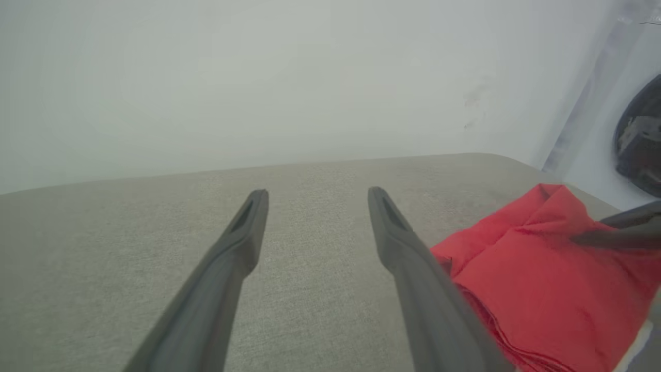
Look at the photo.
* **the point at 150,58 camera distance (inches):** 18.8
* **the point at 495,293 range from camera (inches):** 9.8
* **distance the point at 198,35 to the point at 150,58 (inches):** 4.0
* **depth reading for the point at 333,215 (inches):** 13.1
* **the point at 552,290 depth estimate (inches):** 10.0
